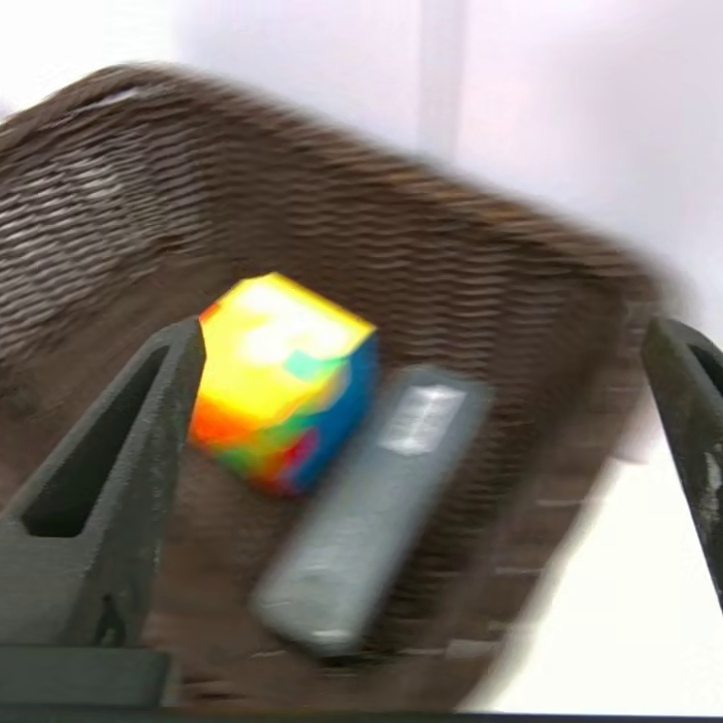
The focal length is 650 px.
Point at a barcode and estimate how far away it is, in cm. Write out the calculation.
Location: (428, 405)
Endpoints: (398, 406), (444, 430)
Span in the image = √((444 - 398)² + (430 - 406)²) = 52 px
True span ≈ 2.2 cm
Depth = focal length · true span / span in the image = 650 · 2.2 / 52 = 27.5 cm
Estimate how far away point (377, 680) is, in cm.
23.2
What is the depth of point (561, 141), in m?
0.237
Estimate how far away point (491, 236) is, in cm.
25.3
